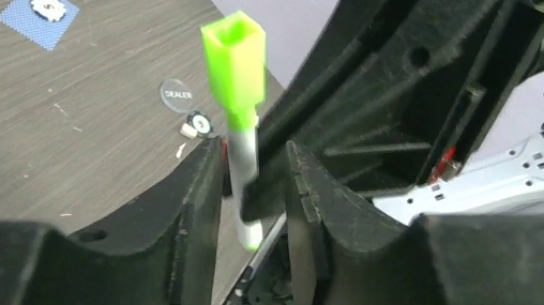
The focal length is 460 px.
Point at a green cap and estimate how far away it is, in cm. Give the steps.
Pixel: (231, 35)
Opposite edges: (208, 75), (265, 67)
Apparent size = √((265 − 208)² + (75 − 67)²) = 58 px
True size ≈ 1.6 cm
Depth = focal length × true size ÷ apparent size = 460 × 1.6 ÷ 58 = 12.7 cm
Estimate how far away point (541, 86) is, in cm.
65.7
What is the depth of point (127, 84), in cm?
56.6
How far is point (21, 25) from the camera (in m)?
0.505
